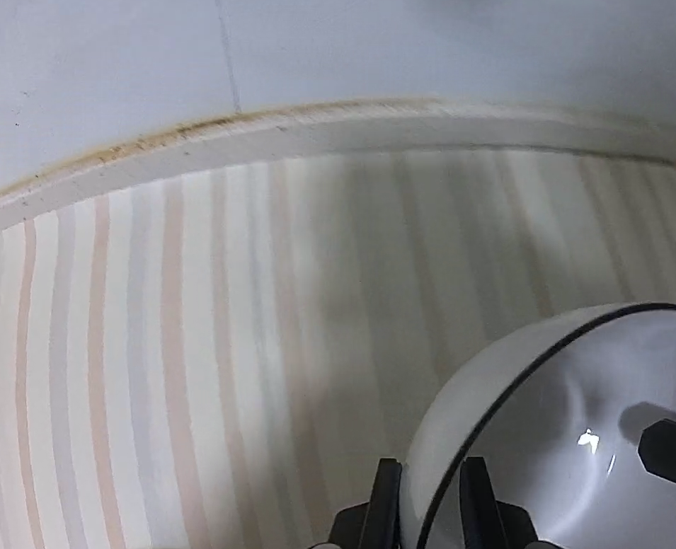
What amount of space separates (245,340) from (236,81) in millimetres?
172

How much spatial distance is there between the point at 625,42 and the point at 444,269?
220 mm

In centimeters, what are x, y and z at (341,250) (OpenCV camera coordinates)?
(0.2, -1.6, 29.6)

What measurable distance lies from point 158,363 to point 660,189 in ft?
1.490

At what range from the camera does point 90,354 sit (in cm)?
27.3

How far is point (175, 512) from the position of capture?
0.764 ft

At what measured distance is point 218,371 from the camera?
266 millimetres

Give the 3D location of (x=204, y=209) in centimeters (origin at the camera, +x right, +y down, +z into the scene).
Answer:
(-10.0, -5.1, 31.0)

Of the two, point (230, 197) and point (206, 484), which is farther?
point (230, 197)

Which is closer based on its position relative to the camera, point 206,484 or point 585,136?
point 206,484

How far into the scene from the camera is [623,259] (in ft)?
0.983

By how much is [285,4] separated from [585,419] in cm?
25.2

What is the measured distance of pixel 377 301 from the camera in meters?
0.282

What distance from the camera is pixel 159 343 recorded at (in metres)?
0.274

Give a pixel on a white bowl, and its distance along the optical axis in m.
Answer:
(594,484), 0.113 m

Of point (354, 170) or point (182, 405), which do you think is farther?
point (354, 170)

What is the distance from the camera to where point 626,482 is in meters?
0.106

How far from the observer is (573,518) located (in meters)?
0.116
